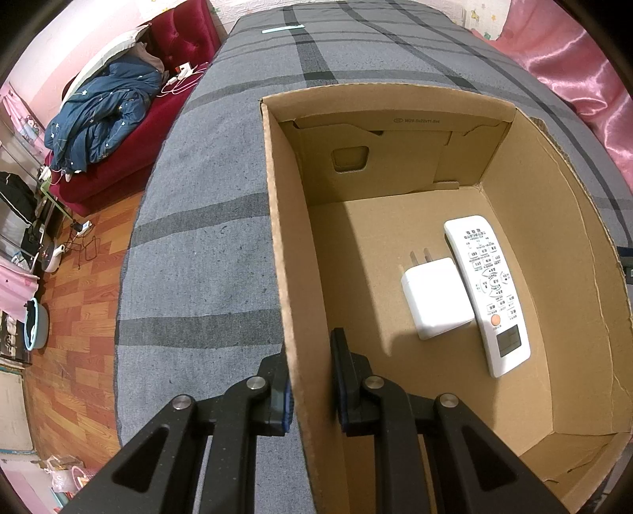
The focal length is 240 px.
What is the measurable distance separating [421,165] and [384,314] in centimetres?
13.5

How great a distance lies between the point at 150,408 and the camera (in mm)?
161

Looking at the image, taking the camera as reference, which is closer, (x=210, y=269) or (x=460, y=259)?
(x=460, y=259)

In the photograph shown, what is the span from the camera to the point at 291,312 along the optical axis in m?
0.072

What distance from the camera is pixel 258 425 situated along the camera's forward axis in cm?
6.5

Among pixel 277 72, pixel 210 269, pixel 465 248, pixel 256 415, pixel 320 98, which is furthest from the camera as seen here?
pixel 277 72

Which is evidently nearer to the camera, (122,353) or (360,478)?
(360,478)

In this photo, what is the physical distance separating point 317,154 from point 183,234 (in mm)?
157

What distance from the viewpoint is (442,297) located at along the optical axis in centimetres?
15.2

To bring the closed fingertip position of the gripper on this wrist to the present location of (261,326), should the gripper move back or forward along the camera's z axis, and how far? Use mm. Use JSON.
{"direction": "forward", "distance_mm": 51}

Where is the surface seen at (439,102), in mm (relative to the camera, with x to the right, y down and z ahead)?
(92, -124, 126)

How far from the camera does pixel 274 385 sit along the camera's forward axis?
0.075 meters

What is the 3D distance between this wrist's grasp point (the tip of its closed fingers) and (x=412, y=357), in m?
0.086

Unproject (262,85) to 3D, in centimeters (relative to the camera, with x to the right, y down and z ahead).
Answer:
(-9.0, -34.0, 33.6)

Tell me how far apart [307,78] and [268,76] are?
0.088 m

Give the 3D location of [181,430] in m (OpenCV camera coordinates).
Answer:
(-0.037, 0.045, 0.052)

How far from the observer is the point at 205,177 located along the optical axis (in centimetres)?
25.2

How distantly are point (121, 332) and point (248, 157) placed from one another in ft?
0.798

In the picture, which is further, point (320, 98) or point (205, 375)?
point (205, 375)

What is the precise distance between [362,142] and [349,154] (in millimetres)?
14

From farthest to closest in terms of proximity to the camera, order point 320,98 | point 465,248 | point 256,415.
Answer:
point 465,248, point 320,98, point 256,415

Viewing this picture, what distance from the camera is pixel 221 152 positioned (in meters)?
0.266

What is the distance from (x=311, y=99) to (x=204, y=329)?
18.9 centimetres

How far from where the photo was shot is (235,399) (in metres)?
0.068

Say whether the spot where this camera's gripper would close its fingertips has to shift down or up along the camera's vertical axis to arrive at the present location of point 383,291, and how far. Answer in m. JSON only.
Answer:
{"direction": "up", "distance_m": 0.021}

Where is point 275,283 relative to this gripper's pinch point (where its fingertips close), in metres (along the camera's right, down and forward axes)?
(-0.029, -0.027, 0.063)

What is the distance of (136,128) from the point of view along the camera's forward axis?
0.762m
